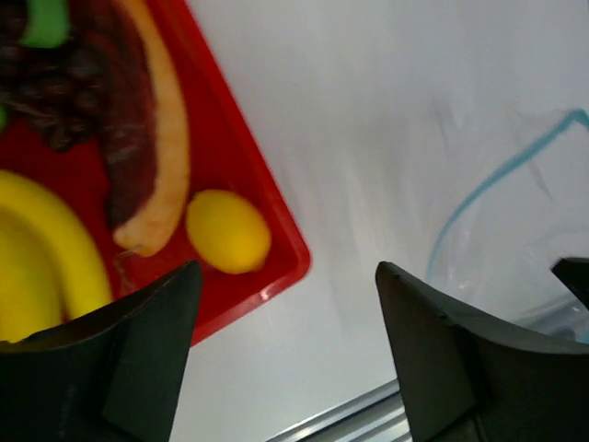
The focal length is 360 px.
* **range to the tray near (x=293, y=262) (mm):** 329
